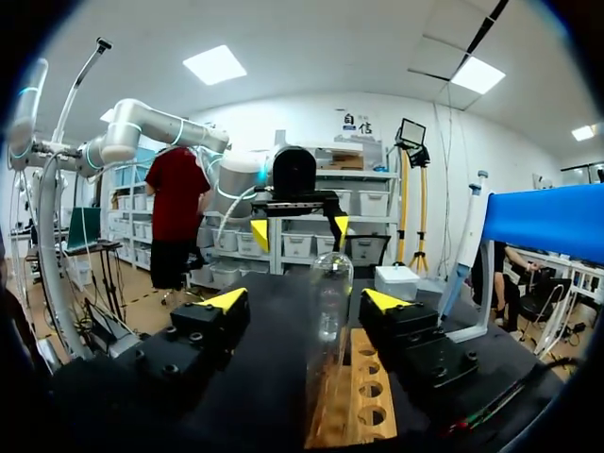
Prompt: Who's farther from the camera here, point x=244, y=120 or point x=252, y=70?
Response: point x=244, y=120

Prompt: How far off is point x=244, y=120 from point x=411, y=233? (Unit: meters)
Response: 2.66 m

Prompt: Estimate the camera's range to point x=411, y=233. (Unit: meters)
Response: 2.13 m

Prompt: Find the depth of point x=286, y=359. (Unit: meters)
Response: 0.26 m

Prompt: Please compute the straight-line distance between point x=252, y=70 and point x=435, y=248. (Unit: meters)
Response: 3.11 m

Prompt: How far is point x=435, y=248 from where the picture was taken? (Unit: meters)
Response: 2.09 m

